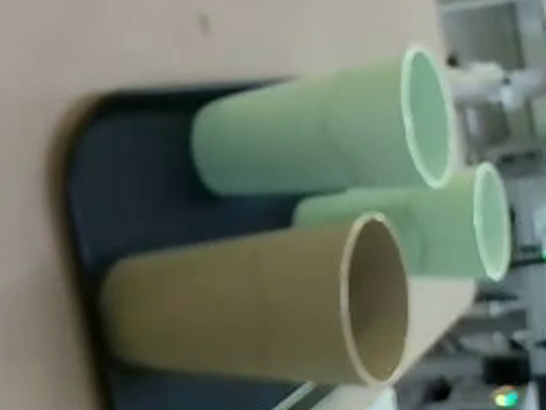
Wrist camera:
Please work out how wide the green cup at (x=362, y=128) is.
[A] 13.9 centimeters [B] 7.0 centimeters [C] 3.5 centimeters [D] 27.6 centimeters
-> B
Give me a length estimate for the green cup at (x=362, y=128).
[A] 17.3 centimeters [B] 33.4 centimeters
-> A
